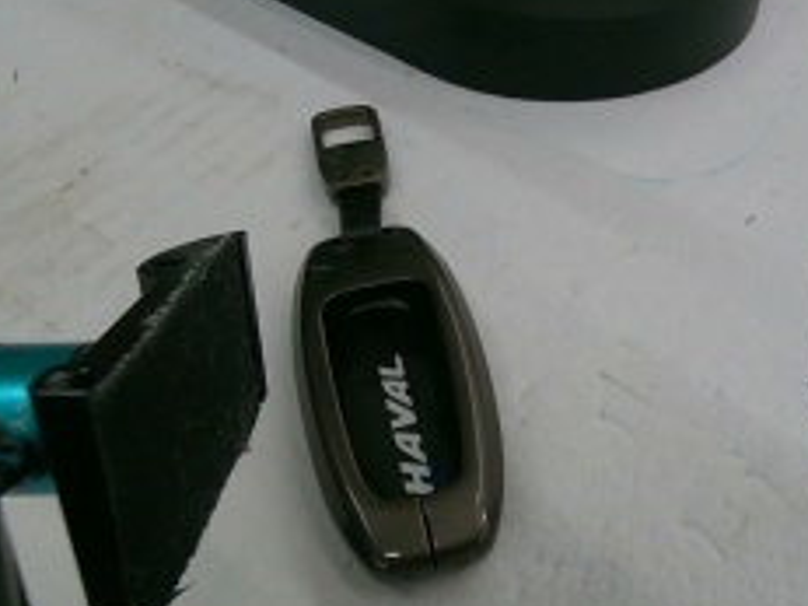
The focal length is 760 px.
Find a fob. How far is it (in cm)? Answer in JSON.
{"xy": [393, 373], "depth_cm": 16.1}
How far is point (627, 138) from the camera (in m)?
0.233
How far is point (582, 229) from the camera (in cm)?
20.9
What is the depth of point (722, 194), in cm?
21.6
